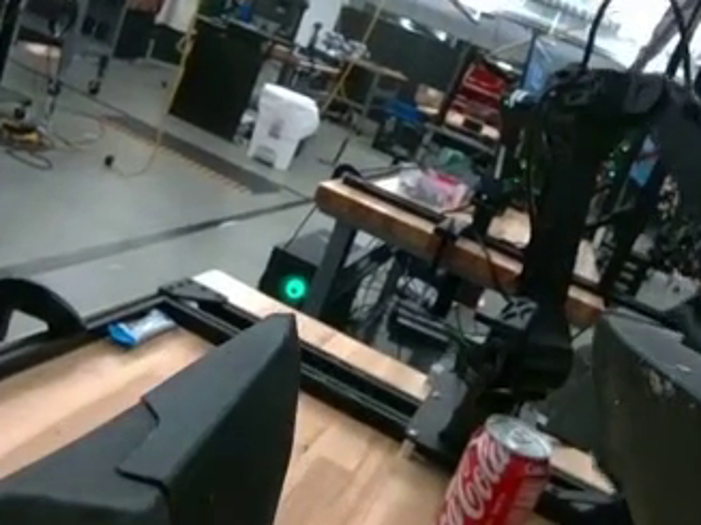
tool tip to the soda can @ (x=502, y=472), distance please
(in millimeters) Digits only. 436
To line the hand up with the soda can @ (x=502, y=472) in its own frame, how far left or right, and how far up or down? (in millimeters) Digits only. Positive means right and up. [71, -285]
